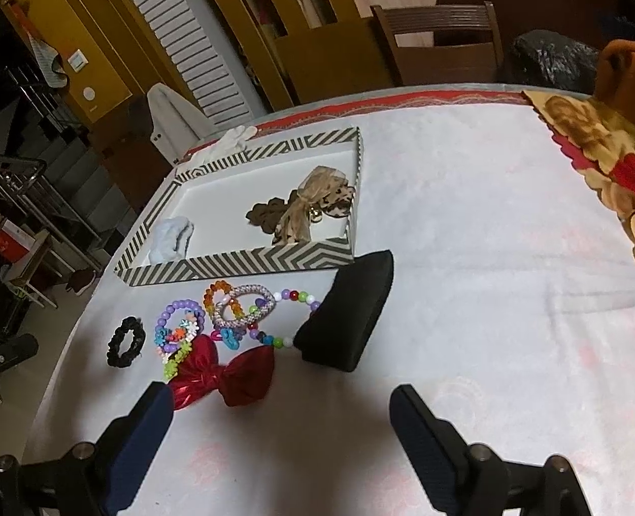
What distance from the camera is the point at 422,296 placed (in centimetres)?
25.5

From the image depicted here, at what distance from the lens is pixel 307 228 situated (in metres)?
0.312

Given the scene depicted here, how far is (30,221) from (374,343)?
3023 millimetres

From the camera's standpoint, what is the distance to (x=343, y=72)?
915mm

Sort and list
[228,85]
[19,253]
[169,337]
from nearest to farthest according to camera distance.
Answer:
[169,337]
[228,85]
[19,253]

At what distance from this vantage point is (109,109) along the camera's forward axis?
0.988 metres

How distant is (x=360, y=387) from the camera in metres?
0.219

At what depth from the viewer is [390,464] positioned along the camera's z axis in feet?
0.570

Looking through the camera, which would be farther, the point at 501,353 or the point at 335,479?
the point at 501,353

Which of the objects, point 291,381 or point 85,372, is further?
point 85,372

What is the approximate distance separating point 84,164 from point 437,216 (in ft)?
10.543

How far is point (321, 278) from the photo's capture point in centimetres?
29.9

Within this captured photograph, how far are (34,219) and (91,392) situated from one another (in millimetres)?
2673

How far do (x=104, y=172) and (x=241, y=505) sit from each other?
10.055 ft

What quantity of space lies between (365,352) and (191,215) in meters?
0.354

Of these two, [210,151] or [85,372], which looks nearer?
[85,372]

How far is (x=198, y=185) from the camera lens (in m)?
0.520

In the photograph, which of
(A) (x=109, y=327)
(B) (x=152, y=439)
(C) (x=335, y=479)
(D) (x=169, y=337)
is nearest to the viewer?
(B) (x=152, y=439)

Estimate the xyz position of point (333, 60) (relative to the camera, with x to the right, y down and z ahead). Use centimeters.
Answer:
(7.4, -66.3, 88.7)

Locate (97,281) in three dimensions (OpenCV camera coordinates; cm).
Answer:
(-170.2, 13.1, 197.8)

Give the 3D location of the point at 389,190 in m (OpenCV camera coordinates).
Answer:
(0.086, -0.081, 0.358)

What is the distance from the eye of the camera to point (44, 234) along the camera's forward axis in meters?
1.828

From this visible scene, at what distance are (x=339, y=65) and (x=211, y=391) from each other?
1021 millimetres
